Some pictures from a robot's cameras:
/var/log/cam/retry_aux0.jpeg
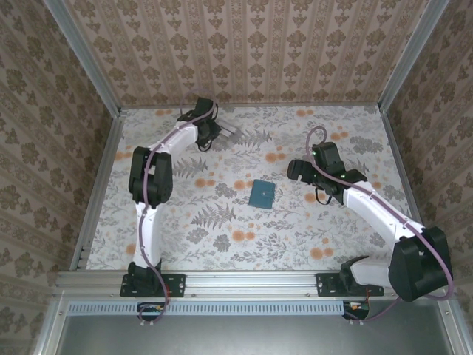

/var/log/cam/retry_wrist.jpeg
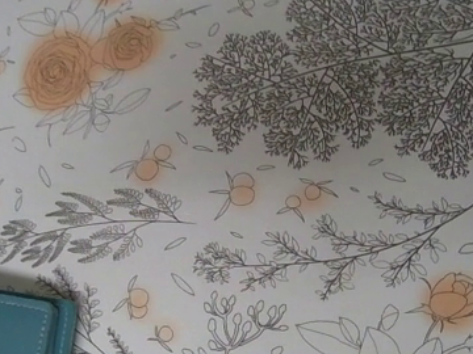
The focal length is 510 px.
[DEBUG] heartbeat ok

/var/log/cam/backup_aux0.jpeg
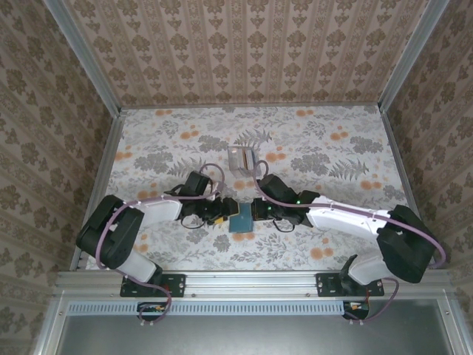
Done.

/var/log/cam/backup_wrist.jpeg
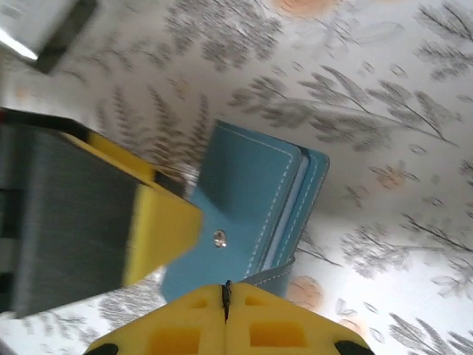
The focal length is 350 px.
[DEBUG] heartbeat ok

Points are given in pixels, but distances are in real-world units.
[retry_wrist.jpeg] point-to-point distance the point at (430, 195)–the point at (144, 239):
12.4 cm.
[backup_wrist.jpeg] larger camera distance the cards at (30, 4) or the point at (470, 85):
The point at (470, 85).
